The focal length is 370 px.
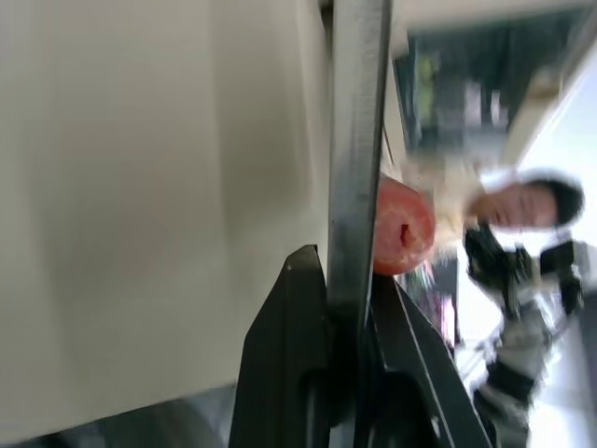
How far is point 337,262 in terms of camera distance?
5.9 centimetres

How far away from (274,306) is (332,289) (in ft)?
0.044

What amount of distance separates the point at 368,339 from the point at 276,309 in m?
0.017

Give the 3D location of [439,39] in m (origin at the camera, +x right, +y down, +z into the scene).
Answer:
(0.111, -0.147, 0.286)

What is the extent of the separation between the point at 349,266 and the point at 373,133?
0.069ft

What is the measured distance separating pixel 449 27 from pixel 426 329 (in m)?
0.280

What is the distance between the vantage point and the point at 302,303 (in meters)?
0.067

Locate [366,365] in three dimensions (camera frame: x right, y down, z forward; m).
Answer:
(0.011, 0.023, 0.061)

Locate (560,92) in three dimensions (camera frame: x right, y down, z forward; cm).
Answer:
(22.6, -11.5, 31.2)

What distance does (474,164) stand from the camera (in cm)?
46.3

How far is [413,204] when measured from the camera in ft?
0.250

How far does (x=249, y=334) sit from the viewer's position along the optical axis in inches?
2.58

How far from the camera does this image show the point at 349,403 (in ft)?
0.208

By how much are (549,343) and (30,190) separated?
44.5cm

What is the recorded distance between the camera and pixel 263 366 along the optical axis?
0.197ft

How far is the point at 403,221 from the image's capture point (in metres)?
0.075

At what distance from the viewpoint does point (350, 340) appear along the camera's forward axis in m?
0.063
